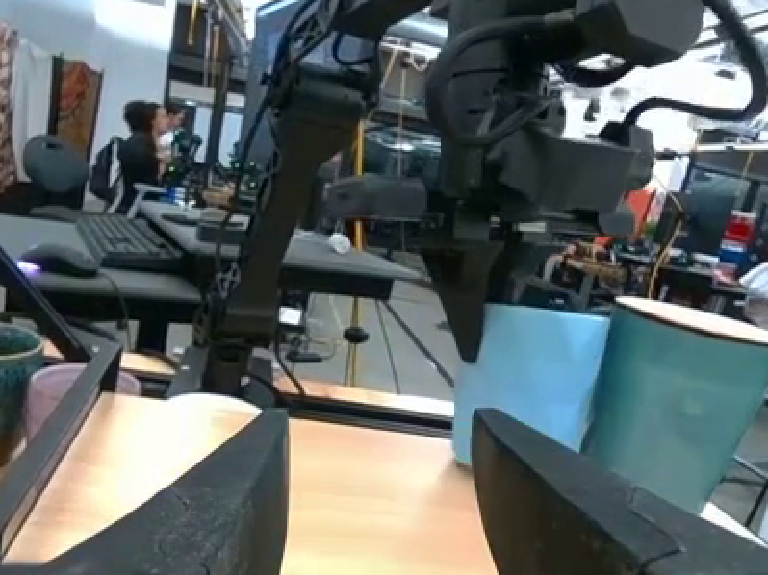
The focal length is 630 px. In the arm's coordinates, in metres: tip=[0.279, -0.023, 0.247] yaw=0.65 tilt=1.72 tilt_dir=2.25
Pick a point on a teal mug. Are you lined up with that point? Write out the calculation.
Teal mug: at (688, 408)
Where the gripper would land if it went straight down: below the picture
Error right in the picture ≈ 0.207 m
Error up in the picture ≈ 0.236 m
Picture right, in the arm's axes = (cos(yaw), sin(yaw)) = (cos(0.65), sin(0.65)) = (0.796, 0.605)
Picture up, in the arm's axes = (-sin(yaw), cos(yaw)) = (-0.605, 0.796)
Move = error right · picture right + error up · picture up = 0.207 · (0.796, 0.605) + 0.236 · (-0.605, 0.796) = (0.022, 0.313) m
Goal = tip + move = (0.279, -0.023) + (0.022, 0.313) = (0.301, 0.290) m
Length of the move = √(0.022² + 0.313²) = 0.314 m
Lined up (within 0.02 m)? 0.314 ≥ 0.02, so no
